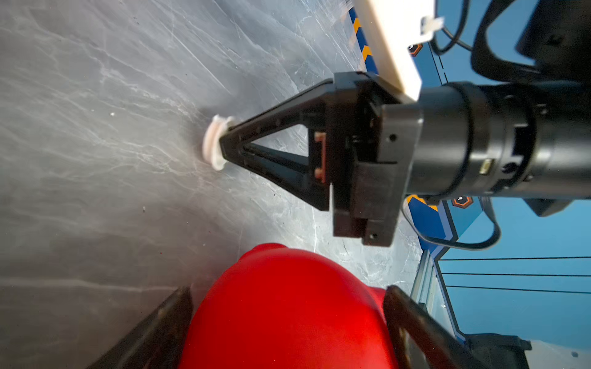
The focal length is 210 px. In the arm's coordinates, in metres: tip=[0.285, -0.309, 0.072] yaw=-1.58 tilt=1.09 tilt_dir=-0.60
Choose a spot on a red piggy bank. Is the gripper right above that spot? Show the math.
Red piggy bank: pixel (288, 319)
Going straight down, the gripper lands at: (289, 298)
Gap right in the image ≈ -0.018 m
Gap up in the image ≈ -0.003 m
Image right, in the arm's axes = (cos(yaw), sin(yaw)) = (cos(-1.58), sin(-1.58)) = (-0.009, -1.000)
Image up, in the arm's axes = (-sin(yaw), cos(yaw)) = (1.000, -0.009)
Move = gap right × image right + gap up × image up = -0.018 × (-0.009, -1.000) + (-0.003) × (1.000, -0.009) = (-0.003, 0.018) m
New position = tip + move = (0.285, -0.309) + (-0.003, 0.018) = (0.282, -0.291) m
Distance to move = √((-0.003)² + 0.018²) = 0.018 m
Lined up (within 0.02 m)? 0.018 < 0.02, so yes
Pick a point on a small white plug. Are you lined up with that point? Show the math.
Small white plug: pixel (214, 144)
Going straight down, the gripper lands at: (289, 298)
Gap right in the image ≈ -0.021 m
Gap up in the image ≈ 0.088 m
Image right, in the arm's axes = (cos(yaw), sin(yaw)) = (cos(-1.58), sin(-1.58)) = (-0.009, -1.000)
Image up, in the arm's axes = (-sin(yaw), cos(yaw)) = (1.000, -0.009)
Move = gap right × image right + gap up × image up = -0.021 × (-0.009, -1.000) + 0.088 × (1.000, -0.009) = (0.088, 0.020) m
New position = tip + move = (0.285, -0.309) + (0.088, 0.020) = (0.373, -0.289) m
Distance to move = √(0.088² + 0.020²) = 0.090 m
Lined up (within 0.02 m)? 0.090 ≥ 0.02, so no
